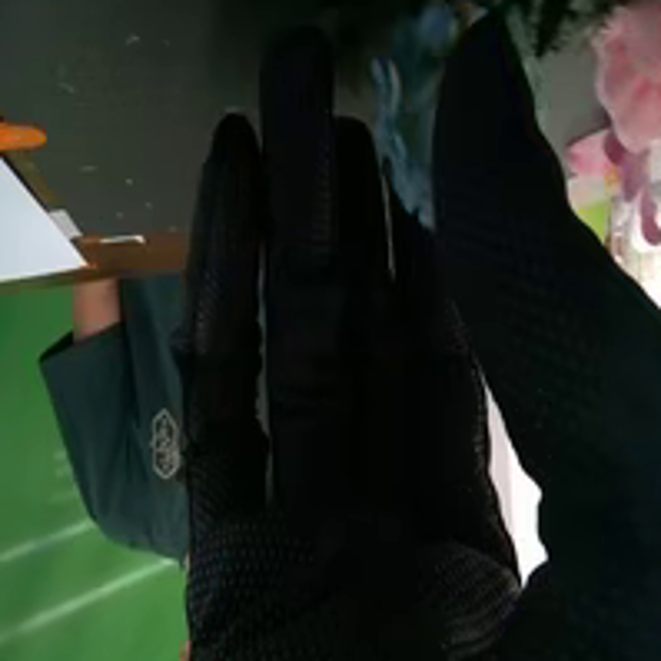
Prompt: the depth at the spot at pixel (x=44, y=297), in centimeters? Round it.
Response: 109

Prompt: Is the spot at pixel (x=147, y=74) at less than 30 cm from the camera? Yes or no?
Response: yes

Prompt: Depth to the spot at pixel (x=18, y=483), please. Use centimeters. Round it.
Response: 105

Prompt: How much distance separates the camera from the spot at pixel (x=81, y=556), in centimeters? Round it.
Response: 112

Prompt: How much distance separates the camera from the spot at pixel (x=101, y=632), in centimeters? Round it.
Response: 114

Prompt: I want to know how far the spot at pixel (x=171, y=167) is from the camera. Use centimeters. Round it.
Response: 18

